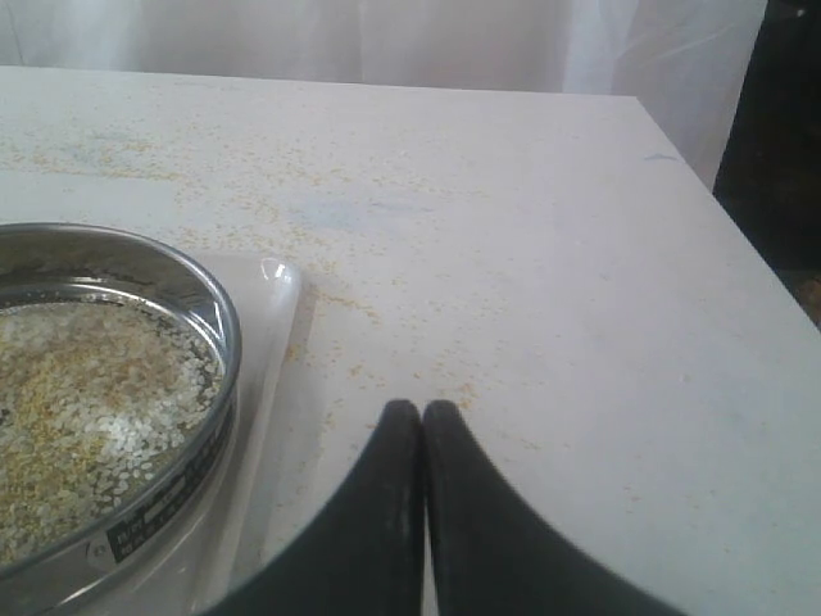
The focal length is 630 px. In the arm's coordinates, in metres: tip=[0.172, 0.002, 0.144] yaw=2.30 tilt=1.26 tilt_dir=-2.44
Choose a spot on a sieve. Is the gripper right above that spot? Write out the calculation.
Sieve: pixel (77, 386)
Where the gripper would land: below the picture
Offset right in the picture ≈ -0.150 m
Offset up in the picture ≈ 0.142 m
Picture right, in the arm's axes = (cos(yaw), sin(yaw)) = (cos(2.30), sin(2.30)) = (-0.666, 0.746)
Picture up, in the arm's axes = (-sin(yaw), cos(yaw)) = (-0.746, -0.666)
Move = offset right × picture right + offset up × picture up = -0.150 × (-0.666, 0.746) + 0.142 × (-0.746, -0.666) = (-0.006, -0.206) m
New position = tip + move = (0.172, 0.002) + (-0.006, -0.206) = (0.166, -0.204) m
Distance to move = √((-0.006)² + (-0.206)²) = 0.206 m
Lined up (within 0.02 m)? 0.206 ≥ 0.02, so no
